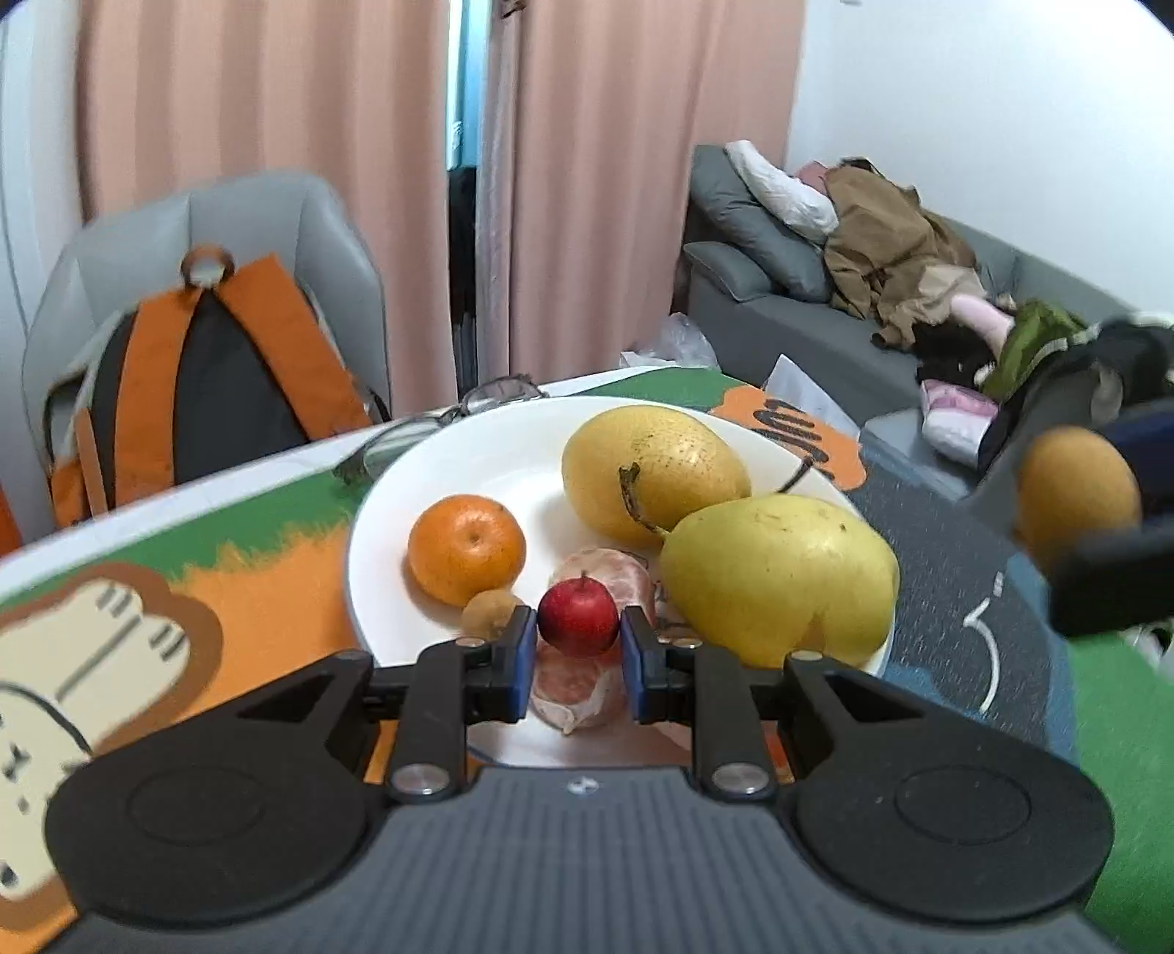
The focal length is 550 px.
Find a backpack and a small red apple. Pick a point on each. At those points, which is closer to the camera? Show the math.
Backpack: pixel (226, 372), depth ~ 43.4 cm
Small red apple: pixel (577, 610), depth ~ 15.2 cm
Compare the depths: 15.2 < 43.4
Answer: small red apple
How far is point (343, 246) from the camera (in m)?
0.53
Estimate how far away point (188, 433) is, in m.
0.40
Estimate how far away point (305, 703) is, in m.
0.08
